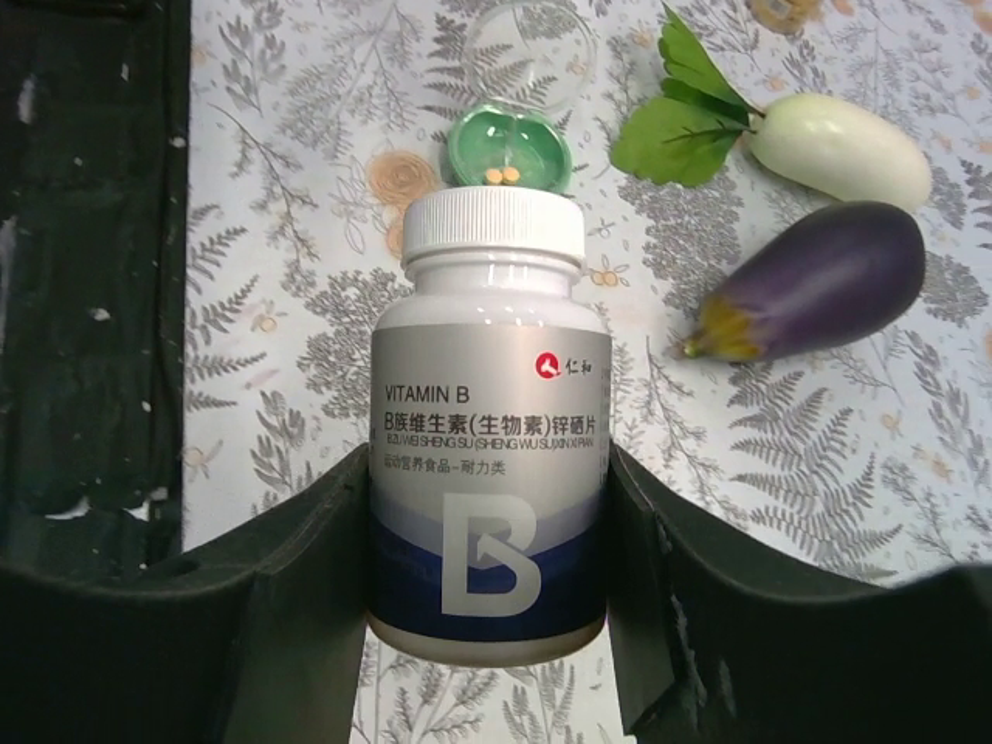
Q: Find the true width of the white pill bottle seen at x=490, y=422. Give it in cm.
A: 4.6 centimetres.
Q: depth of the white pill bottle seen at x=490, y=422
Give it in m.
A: 0.105 metres.
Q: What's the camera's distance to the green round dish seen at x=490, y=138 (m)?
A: 0.368 metres.
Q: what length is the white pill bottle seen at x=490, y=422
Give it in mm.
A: 86 millimetres.
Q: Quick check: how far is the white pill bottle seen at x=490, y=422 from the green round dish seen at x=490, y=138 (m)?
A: 0.304 metres.
